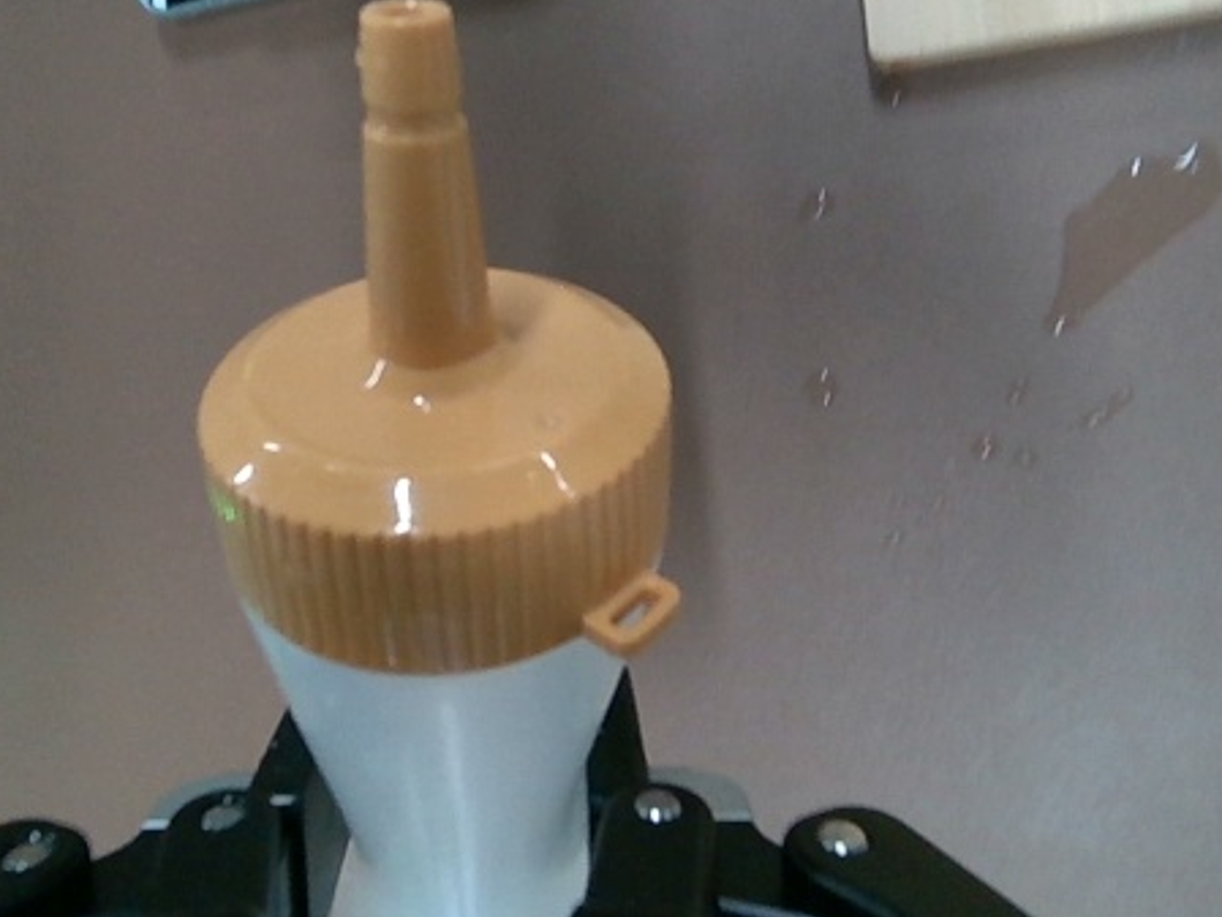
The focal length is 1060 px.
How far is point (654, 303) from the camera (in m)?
0.384
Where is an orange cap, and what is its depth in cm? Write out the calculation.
Location: (436, 444)
Edges: (418, 0), (444, 671)
Apparent size = √((444 - 418)² + (671 - 0)²) = 672 px
Physical size ≈ 6.4 cm
Depth = focal length × physical size / apparent size = 1060 × 6.4 / 672 = 10.1 cm
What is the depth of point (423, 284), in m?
0.104
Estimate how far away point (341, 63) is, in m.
0.438
